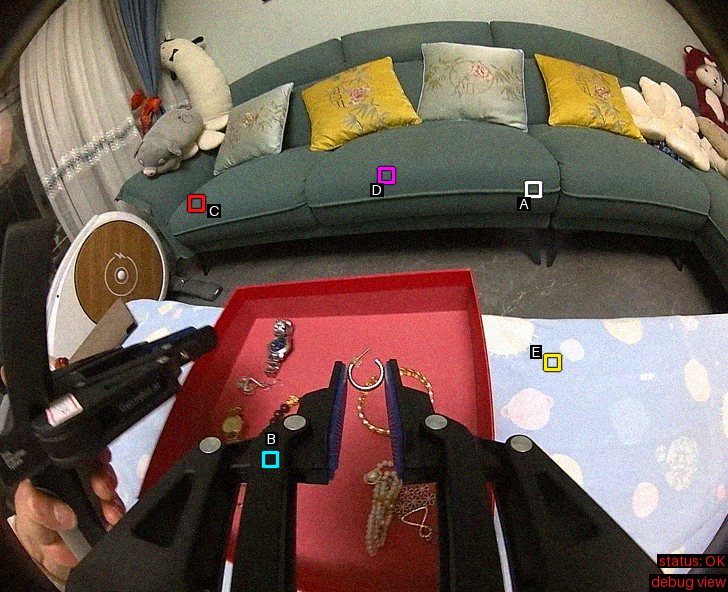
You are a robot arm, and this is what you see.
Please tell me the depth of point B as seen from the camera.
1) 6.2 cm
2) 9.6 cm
1

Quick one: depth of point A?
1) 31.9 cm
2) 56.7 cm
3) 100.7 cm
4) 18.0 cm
2

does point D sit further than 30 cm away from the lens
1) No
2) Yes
2

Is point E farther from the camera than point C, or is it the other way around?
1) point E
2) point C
2

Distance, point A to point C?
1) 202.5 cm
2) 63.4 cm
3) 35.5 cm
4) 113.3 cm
4

